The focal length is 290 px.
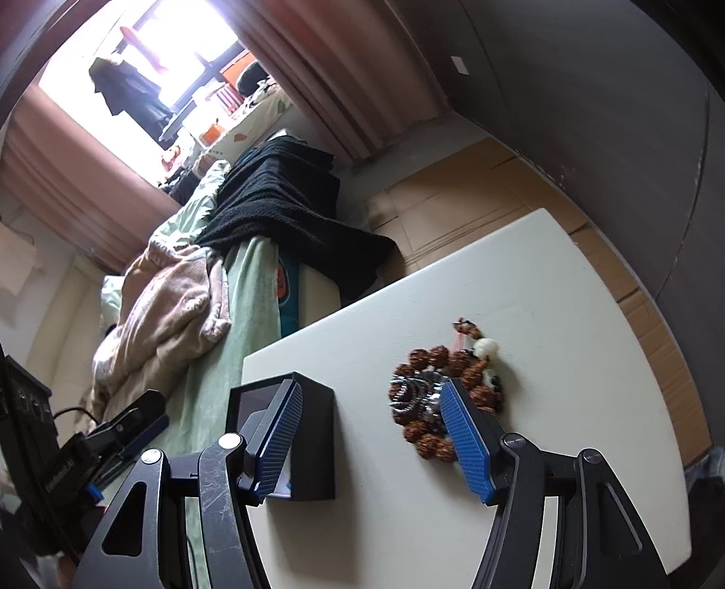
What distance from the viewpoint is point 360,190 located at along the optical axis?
52.86 inches

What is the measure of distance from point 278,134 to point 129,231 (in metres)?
1.280

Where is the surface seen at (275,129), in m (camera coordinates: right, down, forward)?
(-0.467, -0.891, 1.304)

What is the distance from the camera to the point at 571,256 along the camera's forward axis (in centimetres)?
20.2

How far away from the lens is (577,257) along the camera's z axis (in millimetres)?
197

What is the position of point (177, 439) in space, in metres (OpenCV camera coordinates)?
(-0.342, 0.257, 0.391)

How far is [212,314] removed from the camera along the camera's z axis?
1.586 ft

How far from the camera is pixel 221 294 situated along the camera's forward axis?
0.536 meters

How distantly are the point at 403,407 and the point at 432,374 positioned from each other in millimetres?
34

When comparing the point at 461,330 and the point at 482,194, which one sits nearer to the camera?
the point at 461,330

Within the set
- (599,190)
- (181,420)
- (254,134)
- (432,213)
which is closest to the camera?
(181,420)

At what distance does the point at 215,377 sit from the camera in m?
0.416

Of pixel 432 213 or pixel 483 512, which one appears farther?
pixel 432 213

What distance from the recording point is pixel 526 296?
214 millimetres

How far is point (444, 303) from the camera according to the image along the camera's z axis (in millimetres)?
258

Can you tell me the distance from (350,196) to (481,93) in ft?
2.593

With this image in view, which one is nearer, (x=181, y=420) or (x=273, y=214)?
(x=181, y=420)

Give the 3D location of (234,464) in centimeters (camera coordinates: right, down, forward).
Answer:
(-3.8, 4.9, 6.6)

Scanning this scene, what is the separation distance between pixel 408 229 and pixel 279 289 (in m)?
0.567

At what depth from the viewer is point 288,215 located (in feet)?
2.347

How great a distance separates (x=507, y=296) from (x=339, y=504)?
236mm

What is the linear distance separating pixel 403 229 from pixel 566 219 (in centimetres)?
57.4

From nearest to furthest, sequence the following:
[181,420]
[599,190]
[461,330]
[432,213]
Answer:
[461,330], [181,420], [599,190], [432,213]
